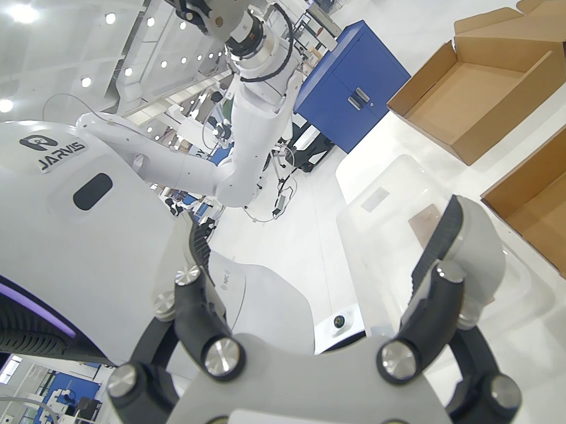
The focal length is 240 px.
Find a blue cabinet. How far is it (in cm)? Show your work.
Location: (350, 79)
Endpoints: (319, 130), (385, 46)
Span in the image = sqrt((385 - 319)^2 + (130 - 46)^2) = 107 px
Physical span ≈ 63.7 cm
Depth = focal length * physical span / span in the image = 240 * 63.7 / 107 = 142.9 cm
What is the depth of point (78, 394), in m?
2.517
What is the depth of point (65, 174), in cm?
24.8
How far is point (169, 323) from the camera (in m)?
0.077
